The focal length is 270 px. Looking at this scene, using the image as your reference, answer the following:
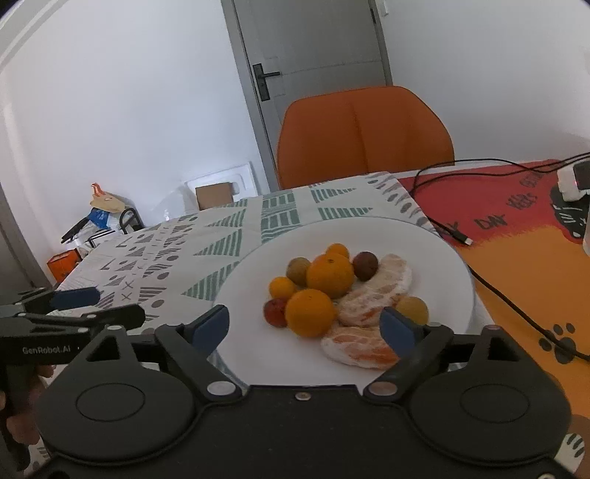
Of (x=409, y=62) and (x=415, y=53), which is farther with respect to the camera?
(x=409, y=62)

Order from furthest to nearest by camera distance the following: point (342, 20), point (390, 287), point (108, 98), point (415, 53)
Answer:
point (108, 98) → point (342, 20) → point (415, 53) → point (390, 287)

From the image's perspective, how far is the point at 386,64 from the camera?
133.5 cm

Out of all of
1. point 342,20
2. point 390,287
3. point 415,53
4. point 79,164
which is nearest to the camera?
point 390,287

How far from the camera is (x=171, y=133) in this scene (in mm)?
1499

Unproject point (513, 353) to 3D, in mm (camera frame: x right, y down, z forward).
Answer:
(65, 34, 61)

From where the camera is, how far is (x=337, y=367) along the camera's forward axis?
177 mm

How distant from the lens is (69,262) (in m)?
1.733

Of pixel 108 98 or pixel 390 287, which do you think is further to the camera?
pixel 108 98

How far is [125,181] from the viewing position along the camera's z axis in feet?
5.310

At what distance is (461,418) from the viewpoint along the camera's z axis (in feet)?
0.136

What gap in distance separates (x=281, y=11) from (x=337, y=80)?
0.553 meters

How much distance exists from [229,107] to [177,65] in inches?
18.07

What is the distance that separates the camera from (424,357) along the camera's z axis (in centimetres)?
6.8

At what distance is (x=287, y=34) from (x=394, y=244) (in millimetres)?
1561

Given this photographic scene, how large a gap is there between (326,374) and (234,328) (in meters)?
0.078

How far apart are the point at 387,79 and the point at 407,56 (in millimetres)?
303

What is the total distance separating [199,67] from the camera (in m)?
1.307

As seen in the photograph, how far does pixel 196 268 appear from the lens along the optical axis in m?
0.335

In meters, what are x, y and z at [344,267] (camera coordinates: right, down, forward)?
(0.035, 0.020, 0.229)

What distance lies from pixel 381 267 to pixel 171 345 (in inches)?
7.93

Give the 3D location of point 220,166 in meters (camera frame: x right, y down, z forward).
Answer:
(-0.518, -0.486, 1.635)

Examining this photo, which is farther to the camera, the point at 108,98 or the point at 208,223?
the point at 108,98
